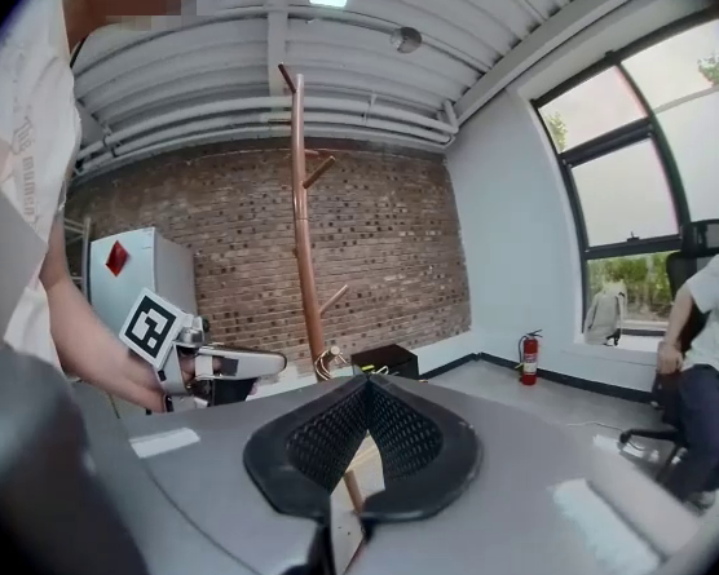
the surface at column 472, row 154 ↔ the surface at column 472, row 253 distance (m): 1.10
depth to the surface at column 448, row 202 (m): 1.98
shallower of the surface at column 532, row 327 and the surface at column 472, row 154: surface at column 532, row 327
